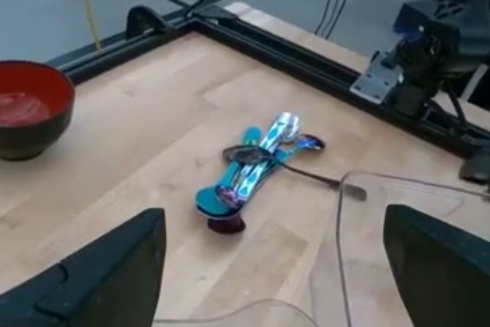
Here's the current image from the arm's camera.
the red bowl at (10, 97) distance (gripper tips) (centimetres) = 42.2
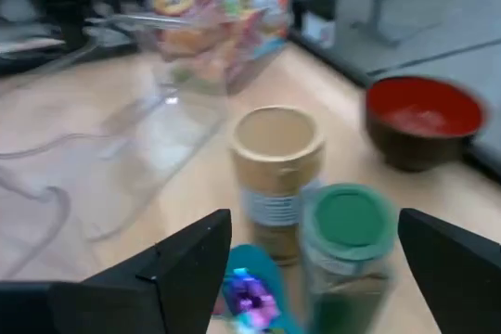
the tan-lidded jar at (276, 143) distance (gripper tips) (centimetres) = 9.2
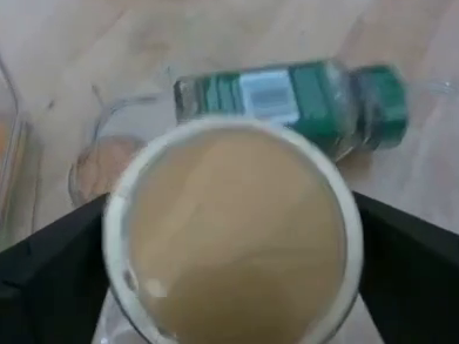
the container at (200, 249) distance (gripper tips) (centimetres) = 3.0
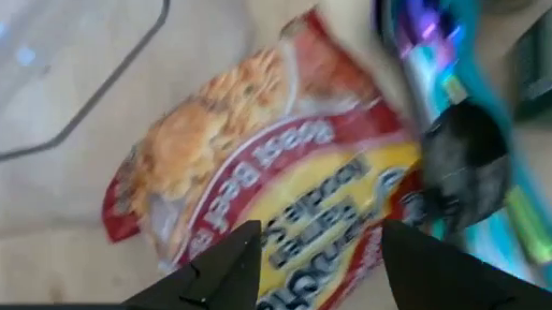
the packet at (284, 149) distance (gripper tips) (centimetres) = 4.0
